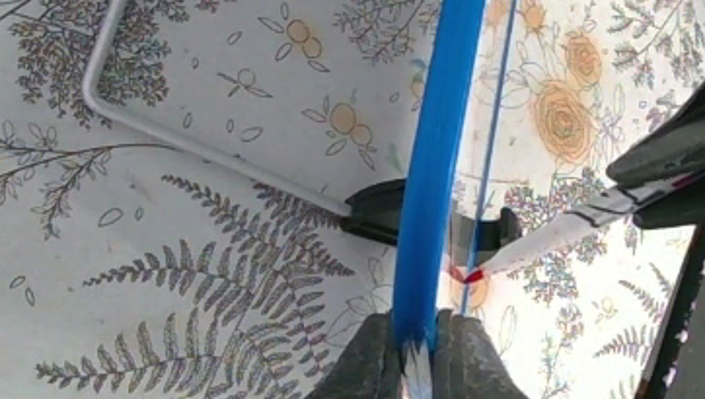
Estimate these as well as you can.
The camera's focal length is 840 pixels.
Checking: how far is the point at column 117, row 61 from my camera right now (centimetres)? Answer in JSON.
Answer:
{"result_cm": 28}
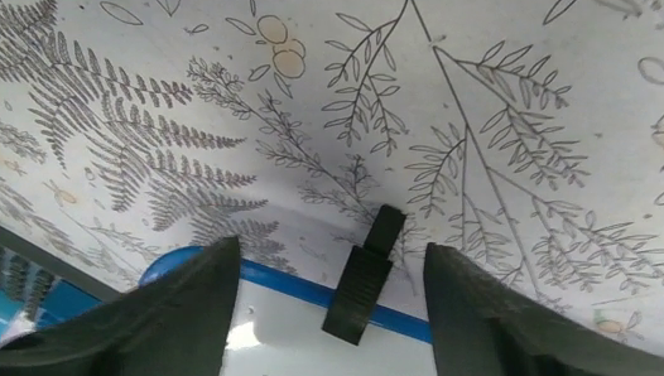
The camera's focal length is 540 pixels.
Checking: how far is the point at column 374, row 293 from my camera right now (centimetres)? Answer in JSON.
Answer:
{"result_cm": 16}
